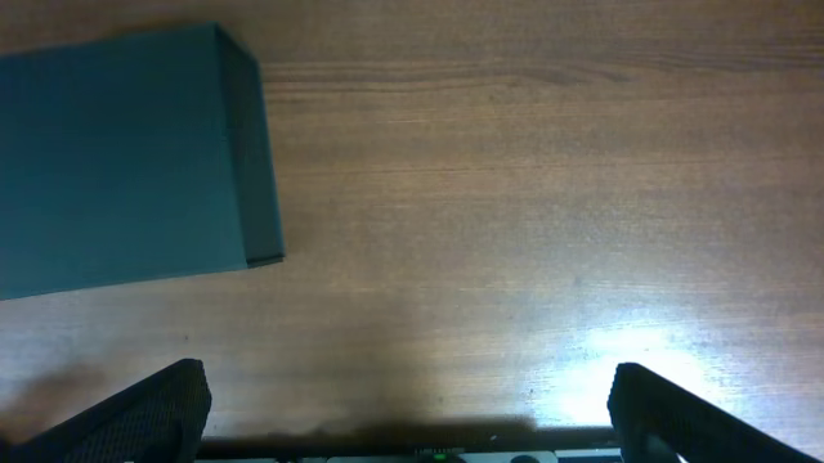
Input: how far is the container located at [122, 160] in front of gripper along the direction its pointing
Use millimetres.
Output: About 227 millimetres.
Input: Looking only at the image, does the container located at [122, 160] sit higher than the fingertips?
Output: Yes.
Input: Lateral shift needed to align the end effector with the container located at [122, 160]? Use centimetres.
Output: Left by 21.2 centimetres.
